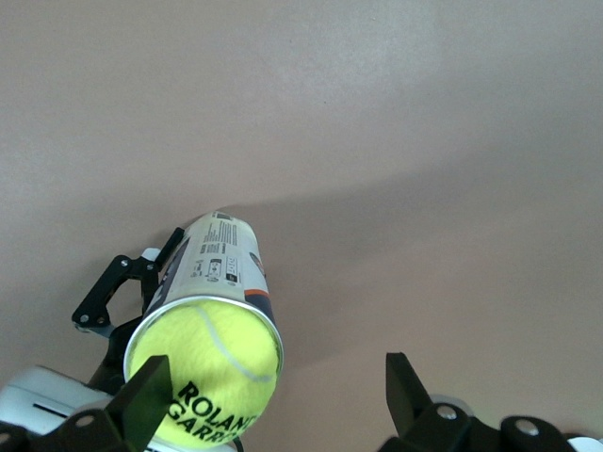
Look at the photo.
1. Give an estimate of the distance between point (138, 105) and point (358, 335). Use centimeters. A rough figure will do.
33 cm
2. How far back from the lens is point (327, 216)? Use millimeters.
381 mm
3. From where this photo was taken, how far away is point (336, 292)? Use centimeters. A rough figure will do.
40 cm
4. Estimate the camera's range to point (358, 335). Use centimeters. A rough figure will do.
42 cm
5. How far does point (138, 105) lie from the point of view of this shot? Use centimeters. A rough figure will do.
32 cm
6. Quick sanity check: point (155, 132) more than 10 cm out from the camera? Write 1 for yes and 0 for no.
1
